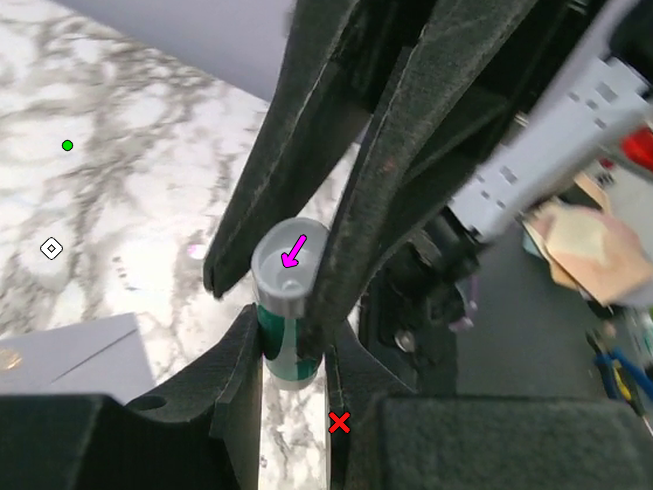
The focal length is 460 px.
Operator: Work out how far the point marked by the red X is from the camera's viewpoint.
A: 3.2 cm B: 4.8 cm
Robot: A: 3.2 cm
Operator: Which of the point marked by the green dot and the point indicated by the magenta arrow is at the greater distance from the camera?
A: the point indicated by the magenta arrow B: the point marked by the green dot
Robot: B: the point marked by the green dot
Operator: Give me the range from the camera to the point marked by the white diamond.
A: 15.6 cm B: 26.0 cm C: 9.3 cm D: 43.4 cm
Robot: D: 43.4 cm
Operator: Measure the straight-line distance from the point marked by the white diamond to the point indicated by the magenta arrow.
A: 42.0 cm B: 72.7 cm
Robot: A: 42.0 cm
